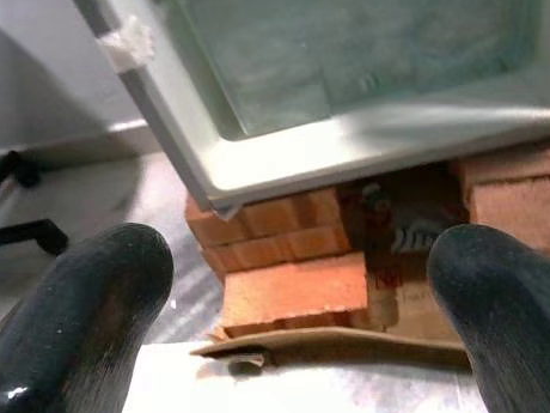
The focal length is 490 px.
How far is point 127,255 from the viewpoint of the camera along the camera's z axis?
83mm

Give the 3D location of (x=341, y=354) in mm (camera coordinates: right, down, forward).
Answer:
(92, 208, 676)

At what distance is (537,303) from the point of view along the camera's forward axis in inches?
2.62

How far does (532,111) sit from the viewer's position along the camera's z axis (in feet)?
1.72

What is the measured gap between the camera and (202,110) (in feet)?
1.94

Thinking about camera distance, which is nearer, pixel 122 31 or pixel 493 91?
pixel 122 31

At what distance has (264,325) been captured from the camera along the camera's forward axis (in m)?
0.68

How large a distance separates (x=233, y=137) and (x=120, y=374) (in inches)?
22.60

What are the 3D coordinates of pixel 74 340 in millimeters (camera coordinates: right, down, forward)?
(-26, 17, 61)

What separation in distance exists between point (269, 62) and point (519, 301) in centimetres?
53.0

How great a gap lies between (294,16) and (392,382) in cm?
46.6

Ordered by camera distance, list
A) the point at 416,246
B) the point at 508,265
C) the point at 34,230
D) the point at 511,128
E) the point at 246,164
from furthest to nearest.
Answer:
the point at 34,230 > the point at 416,246 > the point at 246,164 > the point at 511,128 > the point at 508,265

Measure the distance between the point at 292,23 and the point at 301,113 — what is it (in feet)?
0.39

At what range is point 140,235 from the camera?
0.301ft

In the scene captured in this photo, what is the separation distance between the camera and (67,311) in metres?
0.06

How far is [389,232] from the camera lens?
0.77m

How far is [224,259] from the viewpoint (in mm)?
720

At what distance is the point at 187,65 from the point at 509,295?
0.54 metres

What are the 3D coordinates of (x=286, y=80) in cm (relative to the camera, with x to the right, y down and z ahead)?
(1.3, -15.0, 58.5)

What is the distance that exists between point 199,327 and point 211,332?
0.03m

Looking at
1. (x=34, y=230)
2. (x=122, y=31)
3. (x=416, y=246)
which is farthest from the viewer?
(x=34, y=230)

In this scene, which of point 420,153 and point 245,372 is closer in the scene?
point 420,153

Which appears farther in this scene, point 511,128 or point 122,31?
point 511,128
